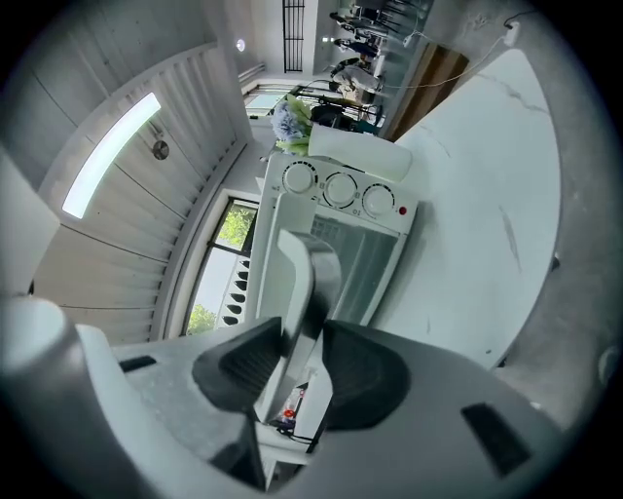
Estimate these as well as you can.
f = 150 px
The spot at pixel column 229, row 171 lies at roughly 238 centimeters from the camera.
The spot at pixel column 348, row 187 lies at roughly 20 centimeters from the camera.
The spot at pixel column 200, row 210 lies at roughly 204 centimeters from the camera.
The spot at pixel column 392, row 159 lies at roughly 28 centimeters from the camera.
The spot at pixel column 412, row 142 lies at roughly 26 centimeters from the camera.
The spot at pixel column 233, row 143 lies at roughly 245 centimeters from the camera.
